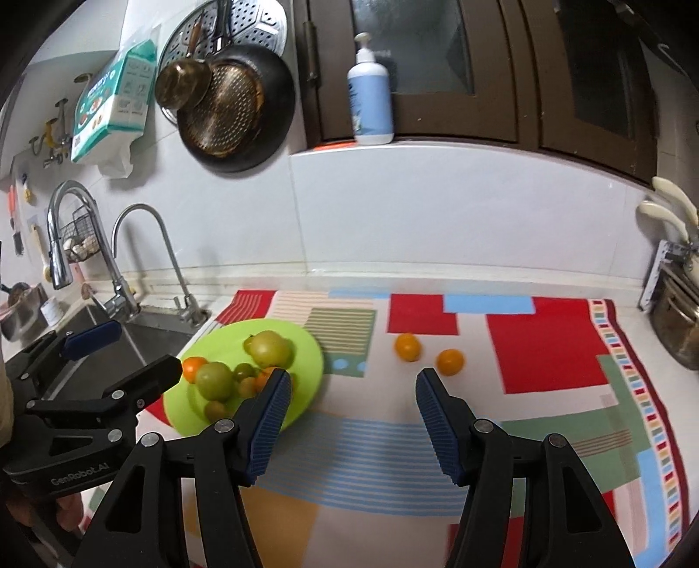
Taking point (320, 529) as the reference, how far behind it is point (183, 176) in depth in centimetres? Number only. 24.1
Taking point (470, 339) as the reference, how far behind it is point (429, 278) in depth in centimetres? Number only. 7.0
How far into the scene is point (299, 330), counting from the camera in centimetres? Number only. 37.1
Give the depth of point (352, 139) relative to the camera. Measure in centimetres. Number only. 39.5
